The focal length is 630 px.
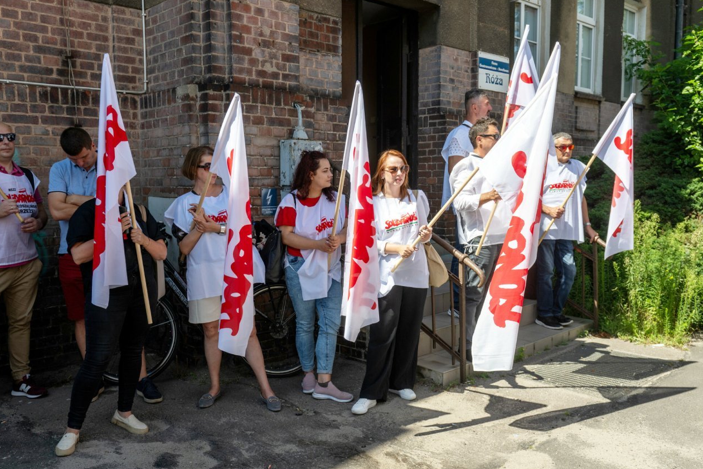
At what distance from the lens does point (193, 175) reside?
4640 mm

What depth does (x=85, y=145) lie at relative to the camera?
4414 millimetres

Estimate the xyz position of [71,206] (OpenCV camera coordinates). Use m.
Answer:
(-2.04, -0.21, 4.61)

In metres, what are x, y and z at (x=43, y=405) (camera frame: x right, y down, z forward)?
(-2.25, 1.25, 4.62)

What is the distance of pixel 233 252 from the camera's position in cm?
427

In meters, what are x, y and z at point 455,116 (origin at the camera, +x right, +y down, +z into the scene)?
(1.32, -1.49, 8.02)

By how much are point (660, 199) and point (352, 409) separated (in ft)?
25.1

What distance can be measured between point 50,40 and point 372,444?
4.19 m

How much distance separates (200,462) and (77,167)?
2387mm

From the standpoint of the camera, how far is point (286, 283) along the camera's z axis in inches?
193

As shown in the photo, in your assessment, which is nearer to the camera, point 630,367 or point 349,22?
point 630,367

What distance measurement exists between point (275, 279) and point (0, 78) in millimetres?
2742

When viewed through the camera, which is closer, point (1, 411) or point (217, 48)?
point (1, 411)

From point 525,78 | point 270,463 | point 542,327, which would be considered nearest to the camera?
point 270,463

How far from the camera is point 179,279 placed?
5.17 meters

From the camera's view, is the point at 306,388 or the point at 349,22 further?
the point at 349,22

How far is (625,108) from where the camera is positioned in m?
5.57

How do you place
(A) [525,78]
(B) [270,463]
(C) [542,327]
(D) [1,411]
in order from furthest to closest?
1. (C) [542,327]
2. (A) [525,78]
3. (D) [1,411]
4. (B) [270,463]

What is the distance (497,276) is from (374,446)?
1.36m

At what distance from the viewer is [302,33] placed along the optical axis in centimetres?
614

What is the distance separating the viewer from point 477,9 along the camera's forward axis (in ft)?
27.0

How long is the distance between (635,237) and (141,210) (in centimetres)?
609

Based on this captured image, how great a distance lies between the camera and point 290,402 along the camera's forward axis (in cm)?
476
